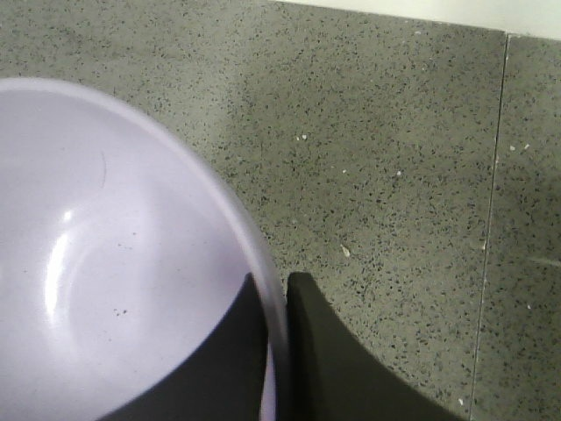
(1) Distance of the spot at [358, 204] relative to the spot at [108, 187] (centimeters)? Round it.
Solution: 20 cm
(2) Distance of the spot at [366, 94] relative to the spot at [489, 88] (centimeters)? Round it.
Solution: 9 cm
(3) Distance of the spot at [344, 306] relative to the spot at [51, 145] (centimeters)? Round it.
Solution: 21 cm
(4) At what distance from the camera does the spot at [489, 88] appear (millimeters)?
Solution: 333 mm
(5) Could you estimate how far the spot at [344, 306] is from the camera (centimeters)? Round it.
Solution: 29 cm
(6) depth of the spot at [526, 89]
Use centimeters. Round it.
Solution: 33 cm
